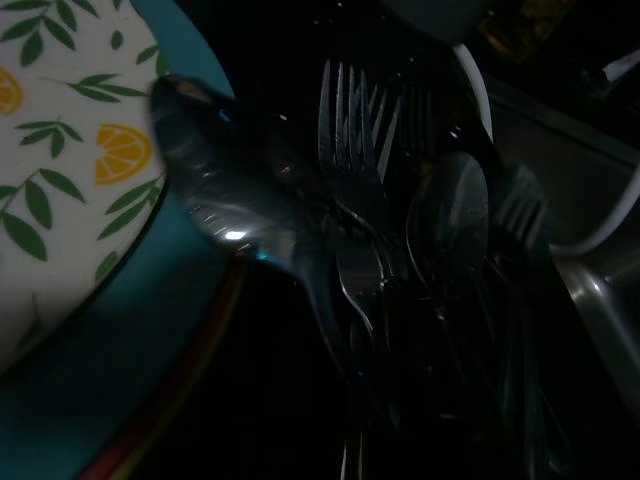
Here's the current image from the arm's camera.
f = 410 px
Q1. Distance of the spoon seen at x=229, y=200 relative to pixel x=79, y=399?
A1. 5 centimeters

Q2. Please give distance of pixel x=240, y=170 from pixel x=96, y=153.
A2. 4 centimeters

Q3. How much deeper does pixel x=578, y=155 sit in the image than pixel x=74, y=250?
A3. 37 centimeters

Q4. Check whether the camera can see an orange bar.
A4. nope

